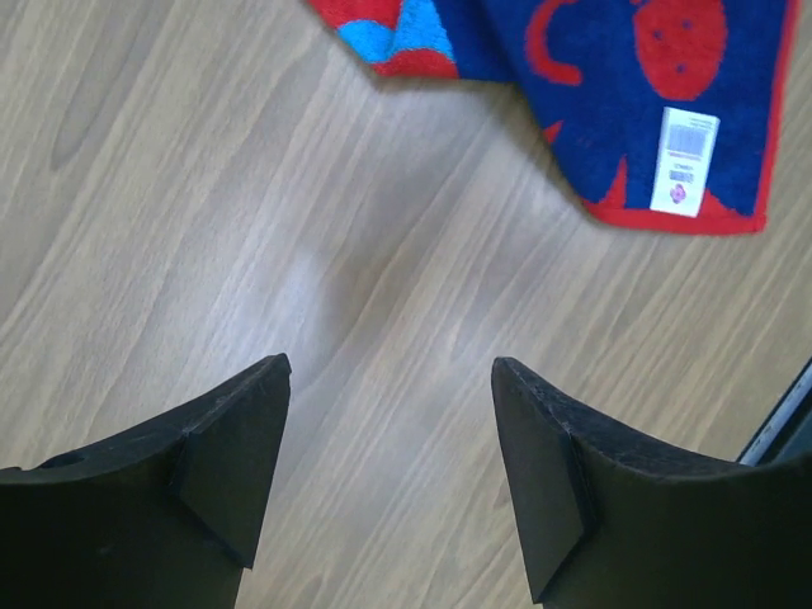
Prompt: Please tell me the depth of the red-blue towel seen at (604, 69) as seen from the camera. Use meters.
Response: 0.236

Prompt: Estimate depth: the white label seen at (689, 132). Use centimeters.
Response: 24.7

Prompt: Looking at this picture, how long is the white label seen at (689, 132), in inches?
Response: 2.0

